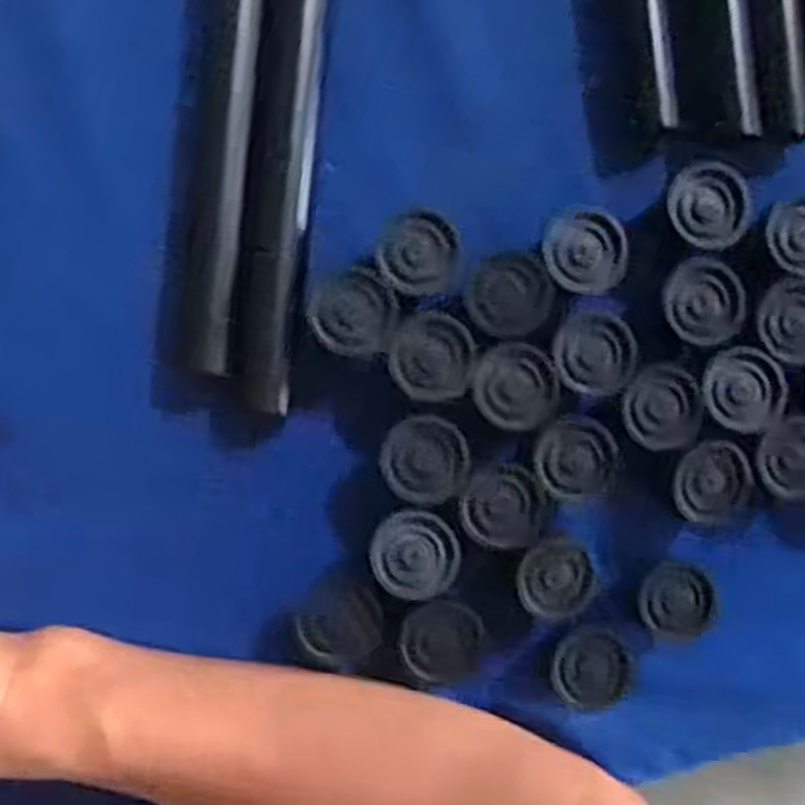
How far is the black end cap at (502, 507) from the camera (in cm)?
36.8
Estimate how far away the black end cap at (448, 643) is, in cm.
36.6
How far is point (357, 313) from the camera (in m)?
0.354
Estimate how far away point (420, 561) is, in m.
0.358
